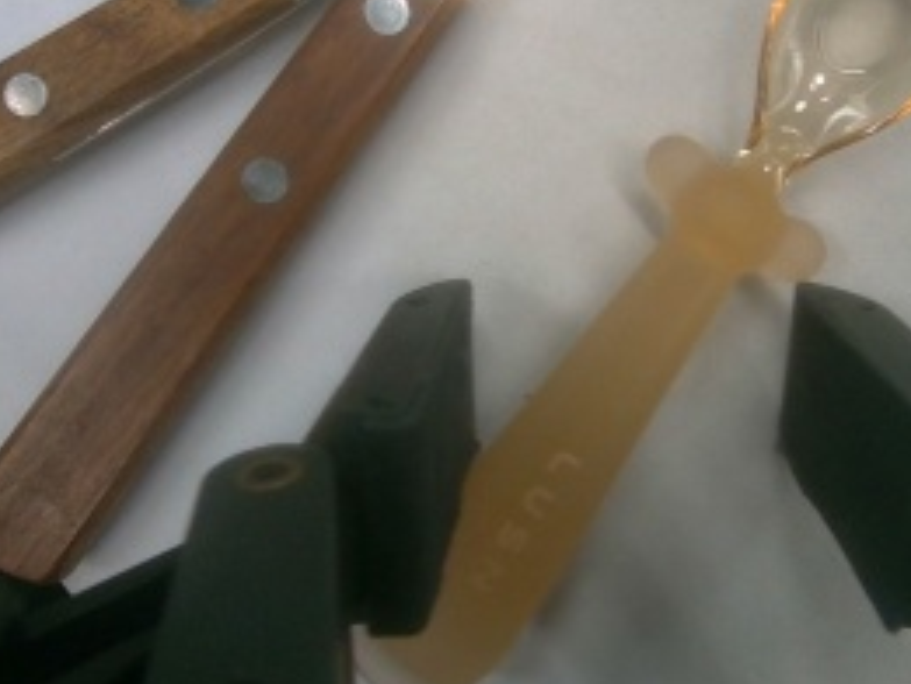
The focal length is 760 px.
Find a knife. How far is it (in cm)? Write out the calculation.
Location: (40, 500)
Edge pixels: (211, 171), (296, 232)
Size in the image = √((296 − 211)² + (232 − 171)²) = 105 px
Actual size ≈ 1.3 cm
Depth = focal length × actual size / size in the image = 760 × 1.3 / 105 = 9.4 cm
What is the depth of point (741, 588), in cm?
10.8
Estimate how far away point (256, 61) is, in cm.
11.0
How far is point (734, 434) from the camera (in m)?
0.109
